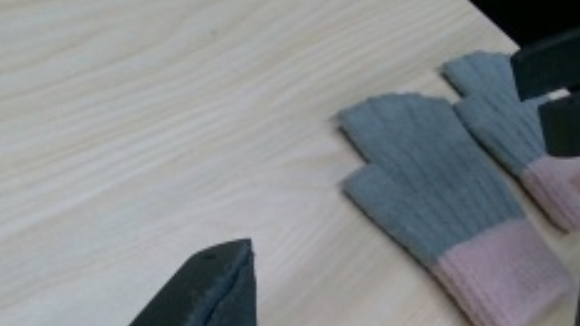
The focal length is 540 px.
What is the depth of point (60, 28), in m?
0.269
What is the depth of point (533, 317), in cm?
27.1
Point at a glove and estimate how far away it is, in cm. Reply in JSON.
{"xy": [426, 187], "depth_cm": 30.1}
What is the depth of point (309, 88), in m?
0.322
